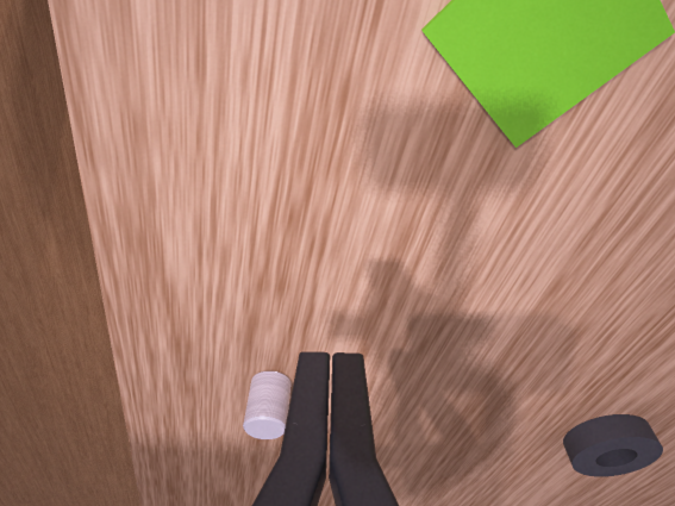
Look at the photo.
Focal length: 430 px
range point (62, 366) to the tile at (547, 33): 1.85 m
range the cylinder at (267, 405) to point (111, 156): 0.18 m
range point (487, 461) to point (572, 180): 0.30 m
range point (375, 425) to point (476, 443): 0.10 m
point (487, 461) vs the tile at (547, 33) farther: Point (487, 461)
